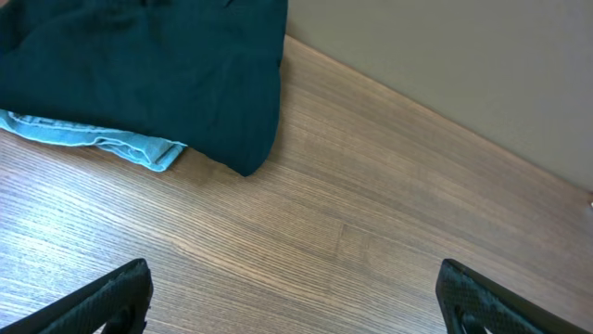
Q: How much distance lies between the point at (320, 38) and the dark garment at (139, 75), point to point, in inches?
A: It's about 12.2 inches.
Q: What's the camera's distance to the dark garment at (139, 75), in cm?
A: It's about 27.4 centimetres away.
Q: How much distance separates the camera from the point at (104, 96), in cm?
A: That's 25.2 centimetres.
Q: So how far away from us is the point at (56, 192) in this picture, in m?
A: Its depth is about 0.270 metres.
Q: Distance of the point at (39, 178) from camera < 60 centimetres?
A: yes
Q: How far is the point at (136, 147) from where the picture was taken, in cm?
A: Around 27.2 centimetres.
